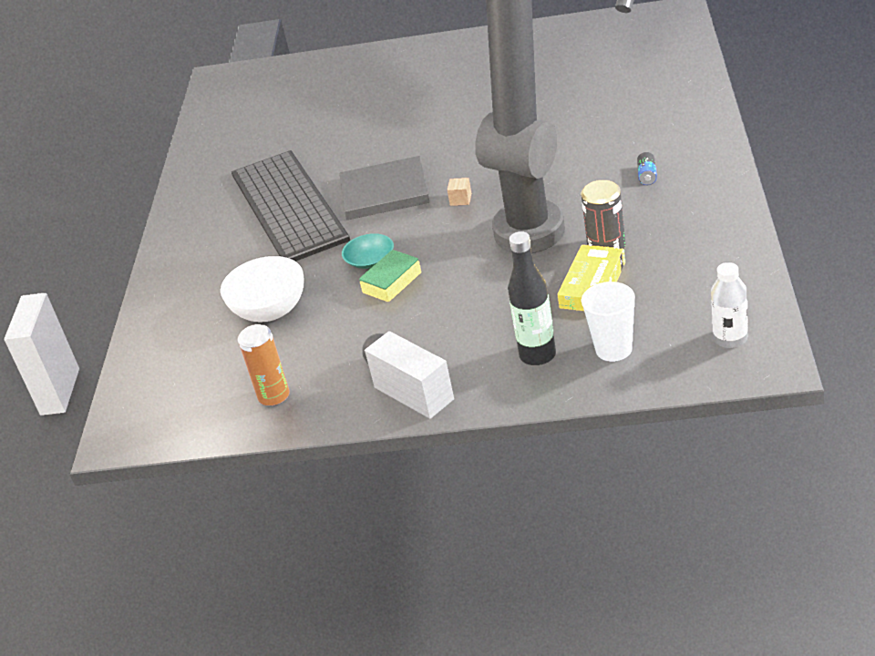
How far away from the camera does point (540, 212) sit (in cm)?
241.0

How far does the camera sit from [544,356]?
218.7 centimetres

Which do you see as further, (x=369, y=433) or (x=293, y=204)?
(x=293, y=204)

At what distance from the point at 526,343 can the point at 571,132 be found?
685mm

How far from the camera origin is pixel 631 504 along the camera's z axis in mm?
3094

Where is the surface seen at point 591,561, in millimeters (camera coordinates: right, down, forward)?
(334, 506, 2986)

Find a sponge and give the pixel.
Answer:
[390,275]

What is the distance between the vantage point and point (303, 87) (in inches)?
119.15

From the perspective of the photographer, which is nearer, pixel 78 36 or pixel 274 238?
pixel 274 238

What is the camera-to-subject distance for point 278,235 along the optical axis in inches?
101.15

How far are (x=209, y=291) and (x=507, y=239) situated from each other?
54.9 centimetres

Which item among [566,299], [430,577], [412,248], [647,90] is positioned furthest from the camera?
[430,577]

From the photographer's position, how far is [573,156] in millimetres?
2642

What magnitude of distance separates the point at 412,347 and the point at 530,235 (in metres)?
0.376

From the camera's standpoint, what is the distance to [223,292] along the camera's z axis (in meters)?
2.394

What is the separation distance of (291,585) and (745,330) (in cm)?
135.7

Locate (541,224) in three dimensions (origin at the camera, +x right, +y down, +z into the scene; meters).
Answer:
(0.183, -0.182, 2.426)

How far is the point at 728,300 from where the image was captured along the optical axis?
2.093 meters
